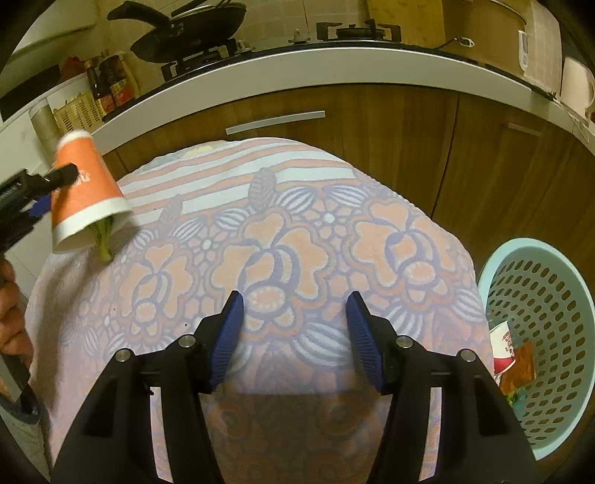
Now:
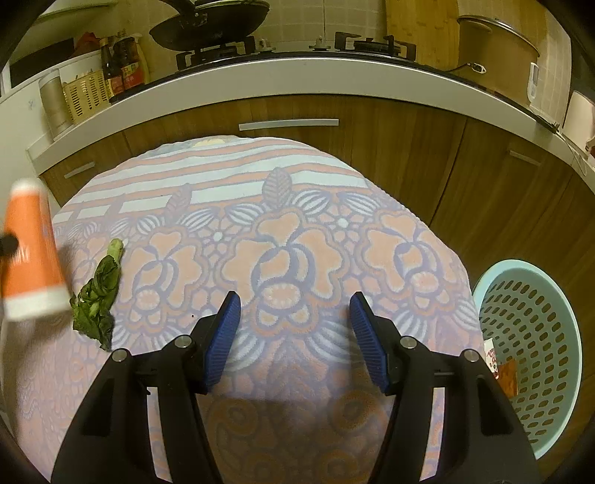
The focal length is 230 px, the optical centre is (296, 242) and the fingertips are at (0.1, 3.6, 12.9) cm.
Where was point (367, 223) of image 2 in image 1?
[355, 216]
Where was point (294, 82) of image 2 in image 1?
[274, 80]
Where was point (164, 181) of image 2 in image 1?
[156, 194]
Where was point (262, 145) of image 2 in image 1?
[247, 147]
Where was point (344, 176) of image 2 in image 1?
[330, 168]
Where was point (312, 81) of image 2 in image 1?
[292, 76]
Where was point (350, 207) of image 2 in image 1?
[337, 200]
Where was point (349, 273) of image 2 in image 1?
[336, 271]
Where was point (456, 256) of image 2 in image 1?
[456, 241]
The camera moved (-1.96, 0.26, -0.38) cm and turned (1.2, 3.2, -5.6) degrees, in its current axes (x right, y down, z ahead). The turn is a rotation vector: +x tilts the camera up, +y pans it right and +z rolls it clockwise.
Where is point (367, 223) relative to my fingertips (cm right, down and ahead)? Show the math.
In image 1: (355, 216)
Lens distortion: small
With the camera's turn undone = (355, 216) rotated by (-1.2, -3.2, 5.6) degrees = (343, 226)
Parallax in x = 343 − 367 = -24 px
Pixels from centre = 343 − 296 = 47 px
Depth = (focal length × move right − pixels from centre × move ahead) / parallax = (230 × (-1.96) − 47 × (-0.38)) / (-24) = (-450.8 − (-17.86)) / (-24) = -432.94 / (-24) = 18.0 cm
Right of the camera ≈ 5.8 cm
Down from the camera ≈ -1.5 cm
Offset = (right, down, depth) − fingertips = (5.8, -1.5, 18.0) − (0.1, 3.6, 12.9) = (5.7, -5.1, 5.1) cm
Would the fingertips close on that exact spot? no
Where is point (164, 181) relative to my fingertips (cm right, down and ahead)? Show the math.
In image 1: (156, 194)
Lens distortion: too large to triangulate
Depth by eye ≈ 23.0 cm
Right of the camera ≈ -15.5 cm
Down from the camera ≈ -7.1 cm
Offset = (right, down, depth) − fingertips = (-15.5, -7.1, 23.0) − (0.1, 3.6, 12.9) = (-15.6, -10.7, 10.1) cm
Would the fingertips close on that exact spot? no
